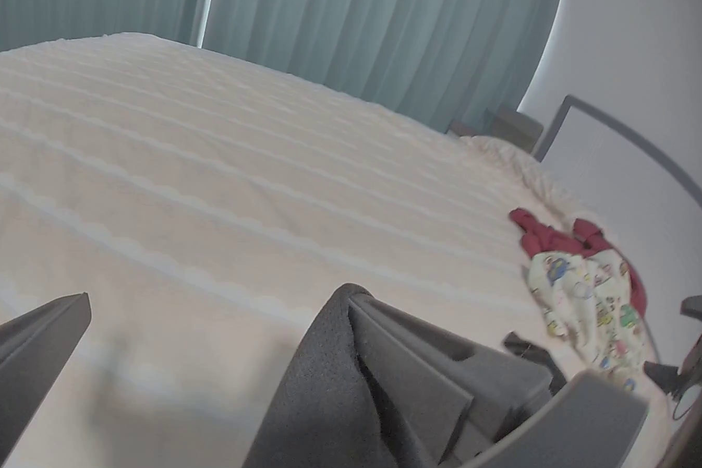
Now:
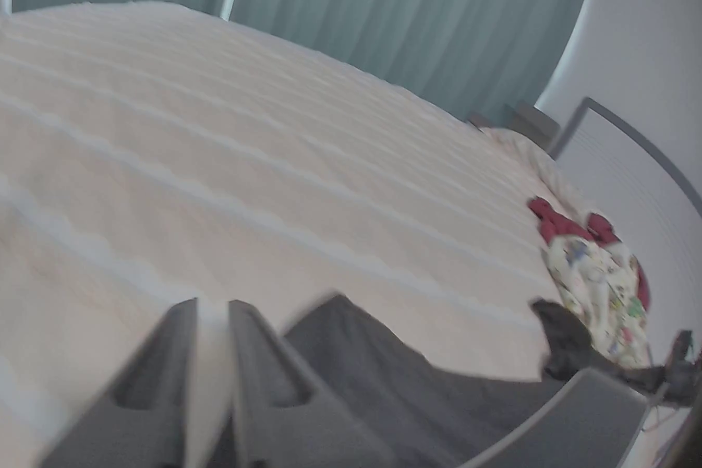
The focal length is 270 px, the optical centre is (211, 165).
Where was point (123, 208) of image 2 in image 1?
[61, 271]
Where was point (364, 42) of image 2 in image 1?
[339, 60]
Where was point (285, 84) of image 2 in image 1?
[246, 118]
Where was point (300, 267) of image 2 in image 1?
[223, 324]
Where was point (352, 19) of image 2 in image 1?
[325, 39]
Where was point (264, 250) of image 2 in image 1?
[189, 308]
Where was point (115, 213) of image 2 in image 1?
[53, 275]
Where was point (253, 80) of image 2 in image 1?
[212, 118]
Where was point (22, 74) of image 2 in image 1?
out of view
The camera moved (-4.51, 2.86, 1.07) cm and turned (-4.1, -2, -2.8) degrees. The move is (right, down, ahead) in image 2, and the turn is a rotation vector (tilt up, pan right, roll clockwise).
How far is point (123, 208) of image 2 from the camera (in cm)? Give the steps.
In image 1: (61, 271)
Lens distortion: too large to triangulate
Depth by eye: about 15.9 cm
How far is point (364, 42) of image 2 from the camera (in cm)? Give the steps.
In image 1: (339, 60)
Lens distortion: too large to triangulate
Depth by eye: about 109.9 cm
